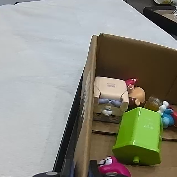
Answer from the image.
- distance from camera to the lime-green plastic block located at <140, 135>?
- Roughly 0.206m from the viewpoint.
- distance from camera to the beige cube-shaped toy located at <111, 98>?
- Roughly 0.242m from the viewpoint.
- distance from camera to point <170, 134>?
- Roughly 0.266m from the viewpoint.
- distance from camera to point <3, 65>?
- Roughly 0.350m from the viewpoint.
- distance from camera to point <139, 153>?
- Roughly 0.204m from the viewpoint.
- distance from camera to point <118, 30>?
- Roughly 0.494m from the viewpoint.
